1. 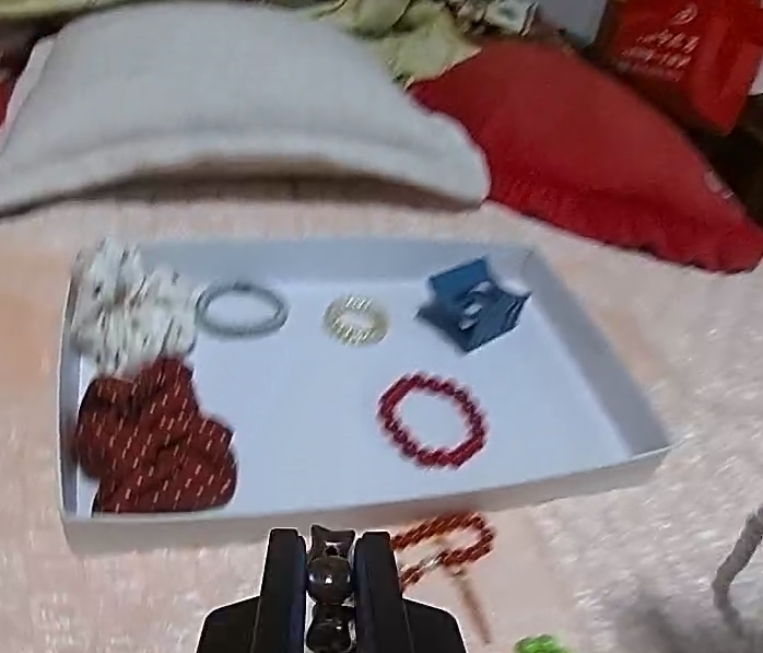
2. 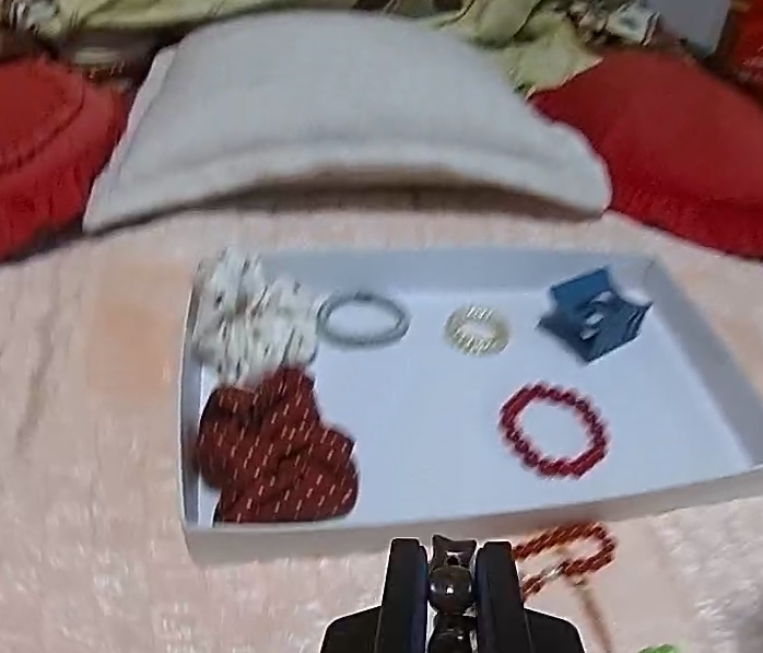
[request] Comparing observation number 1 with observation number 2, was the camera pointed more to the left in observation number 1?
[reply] no
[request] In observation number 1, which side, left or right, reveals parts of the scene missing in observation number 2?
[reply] right
